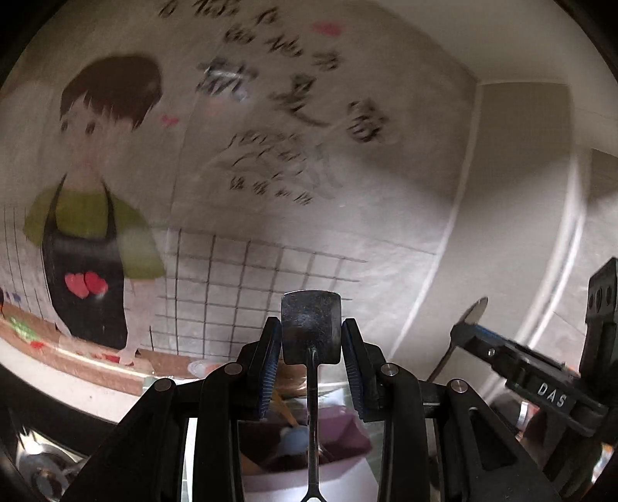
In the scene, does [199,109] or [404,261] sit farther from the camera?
[404,261]

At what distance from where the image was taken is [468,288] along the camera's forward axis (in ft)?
0.98

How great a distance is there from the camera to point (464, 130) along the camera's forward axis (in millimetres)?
285

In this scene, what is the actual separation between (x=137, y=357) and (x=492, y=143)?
25.75 inches

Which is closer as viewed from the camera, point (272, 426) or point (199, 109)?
point (199, 109)

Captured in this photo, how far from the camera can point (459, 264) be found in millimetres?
322

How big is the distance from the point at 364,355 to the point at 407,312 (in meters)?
0.35

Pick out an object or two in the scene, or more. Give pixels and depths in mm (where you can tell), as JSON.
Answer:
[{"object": "cartoon cook", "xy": [87, 231]}, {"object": "stove burner", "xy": [42, 471]}, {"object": "blue spoon", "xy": [292, 438], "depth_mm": 235}, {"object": "purple utensil bin", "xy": [343, 434], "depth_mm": 289}, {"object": "small metal spatula", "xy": [311, 326], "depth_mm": 114}]

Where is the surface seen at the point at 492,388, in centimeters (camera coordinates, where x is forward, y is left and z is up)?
(24.8, -28.6, -20.0)

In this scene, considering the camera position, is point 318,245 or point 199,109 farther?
point 318,245

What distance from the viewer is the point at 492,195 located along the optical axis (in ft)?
0.88

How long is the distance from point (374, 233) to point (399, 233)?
4.4cm

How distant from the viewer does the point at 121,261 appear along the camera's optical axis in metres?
0.22

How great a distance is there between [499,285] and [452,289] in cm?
8.8

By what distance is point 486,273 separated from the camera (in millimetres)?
271

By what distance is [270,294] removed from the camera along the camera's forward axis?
29.8 cm

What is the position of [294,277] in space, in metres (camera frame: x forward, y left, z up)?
(0.299, 0.019, -0.021)

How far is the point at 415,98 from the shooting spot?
0.804 ft
